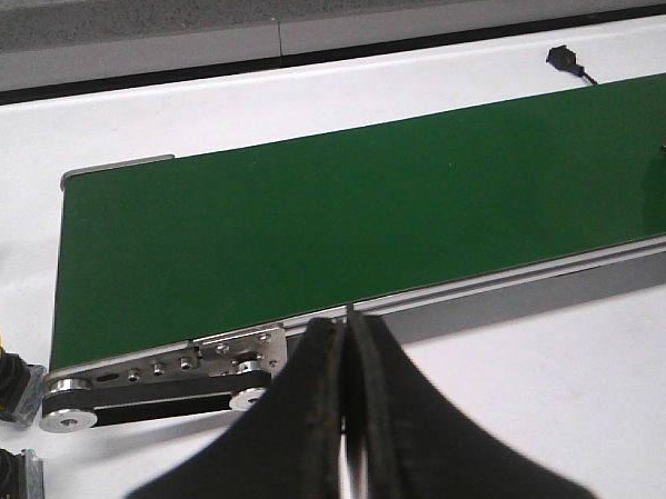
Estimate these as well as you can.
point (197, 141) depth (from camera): 0.507 m
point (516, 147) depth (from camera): 0.398 m
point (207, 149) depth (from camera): 0.500 m
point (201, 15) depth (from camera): 0.506 m
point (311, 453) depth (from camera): 0.067 m
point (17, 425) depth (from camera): 0.356 m
